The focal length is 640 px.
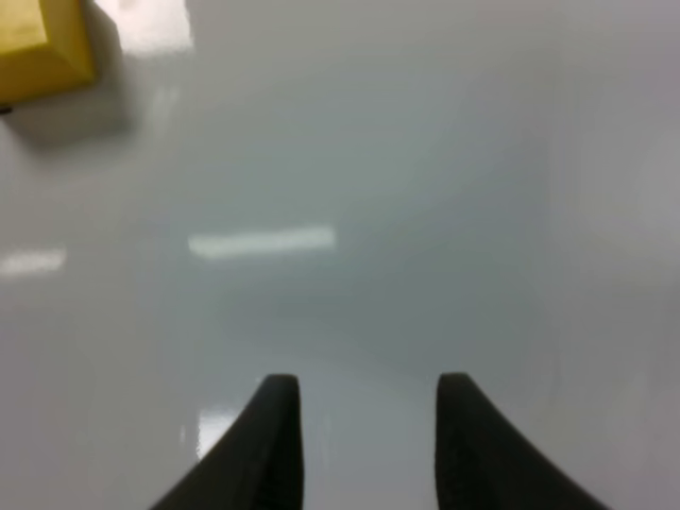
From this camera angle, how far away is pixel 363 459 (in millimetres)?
253

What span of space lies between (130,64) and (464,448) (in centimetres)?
21.6

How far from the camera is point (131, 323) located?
9.95 inches

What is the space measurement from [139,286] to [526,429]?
16.2 centimetres

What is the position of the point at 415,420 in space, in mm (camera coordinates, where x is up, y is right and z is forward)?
(-63, 31, 253)

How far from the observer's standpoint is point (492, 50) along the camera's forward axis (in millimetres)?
256

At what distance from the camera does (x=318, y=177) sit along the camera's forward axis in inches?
10.01

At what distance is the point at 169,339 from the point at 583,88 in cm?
19.1

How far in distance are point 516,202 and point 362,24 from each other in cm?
9.3

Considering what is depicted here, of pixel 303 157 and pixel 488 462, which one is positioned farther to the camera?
pixel 303 157

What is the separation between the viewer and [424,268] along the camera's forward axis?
0.254 meters

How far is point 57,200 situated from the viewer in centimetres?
25.3

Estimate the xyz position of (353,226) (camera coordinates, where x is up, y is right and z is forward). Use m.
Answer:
(0.013, 0.006, 0.254)

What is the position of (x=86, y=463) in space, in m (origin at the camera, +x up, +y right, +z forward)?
(-0.080, -0.098, 0.252)

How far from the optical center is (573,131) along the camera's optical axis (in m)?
0.256

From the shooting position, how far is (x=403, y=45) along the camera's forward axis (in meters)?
0.255

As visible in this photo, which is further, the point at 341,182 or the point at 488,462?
the point at 341,182

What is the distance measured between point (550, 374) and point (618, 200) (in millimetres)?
74

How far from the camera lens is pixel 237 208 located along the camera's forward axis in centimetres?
25.4

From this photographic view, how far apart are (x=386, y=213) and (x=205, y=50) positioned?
0.096 m
